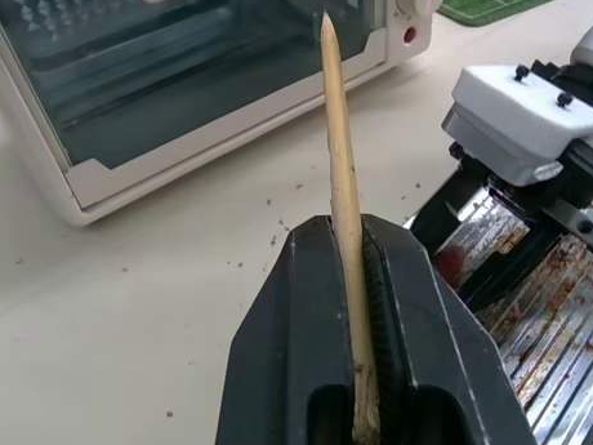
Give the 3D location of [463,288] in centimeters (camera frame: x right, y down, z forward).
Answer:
(8.5, 3.4, 26.0)

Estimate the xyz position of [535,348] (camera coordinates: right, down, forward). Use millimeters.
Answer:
(118, 63, 250)

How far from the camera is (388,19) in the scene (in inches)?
14.83

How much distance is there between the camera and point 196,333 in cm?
28.0

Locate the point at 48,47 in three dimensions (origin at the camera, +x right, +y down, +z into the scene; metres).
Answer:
(-0.130, -0.092, 0.261)

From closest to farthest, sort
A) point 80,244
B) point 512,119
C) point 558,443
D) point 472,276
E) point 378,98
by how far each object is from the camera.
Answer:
1. point 512,119
2. point 558,443
3. point 472,276
4. point 80,244
5. point 378,98

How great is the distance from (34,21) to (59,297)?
157mm

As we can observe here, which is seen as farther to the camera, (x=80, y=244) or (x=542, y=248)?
(x=80, y=244)

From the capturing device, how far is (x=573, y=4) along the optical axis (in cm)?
50.7

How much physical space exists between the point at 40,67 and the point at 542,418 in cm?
30.0

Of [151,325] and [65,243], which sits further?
[65,243]

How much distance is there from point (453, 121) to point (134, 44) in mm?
187

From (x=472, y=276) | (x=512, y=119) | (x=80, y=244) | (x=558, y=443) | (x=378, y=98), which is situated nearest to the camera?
(x=512, y=119)

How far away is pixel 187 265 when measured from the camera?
315 mm

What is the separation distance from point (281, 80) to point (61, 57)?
5.53 inches

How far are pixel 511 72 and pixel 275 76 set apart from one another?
17.5 centimetres

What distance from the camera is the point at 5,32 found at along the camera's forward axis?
240 millimetres

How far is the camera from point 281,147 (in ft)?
1.26

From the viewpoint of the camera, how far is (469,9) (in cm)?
51.2

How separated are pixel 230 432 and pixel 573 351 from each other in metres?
0.24

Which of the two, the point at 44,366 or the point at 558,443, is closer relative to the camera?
the point at 558,443

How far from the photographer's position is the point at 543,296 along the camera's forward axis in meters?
0.27

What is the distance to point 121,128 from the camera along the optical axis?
1.000 feet
